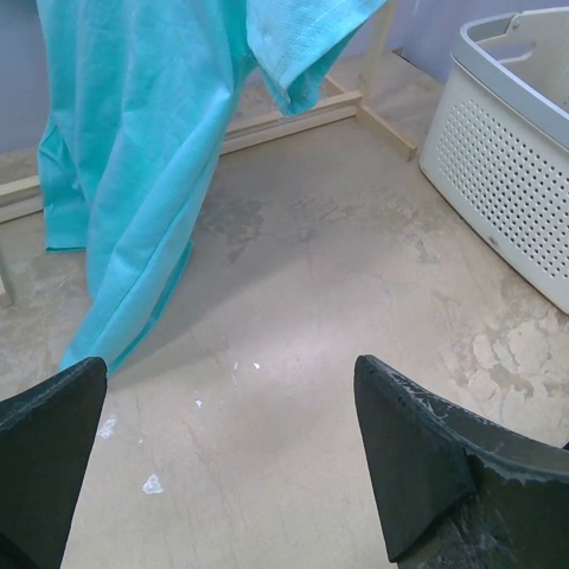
The distance from the camera to the fabric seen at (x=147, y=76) is 36.5 centimetres.
Aligning the TCP with the fabric requires a shift to the left.
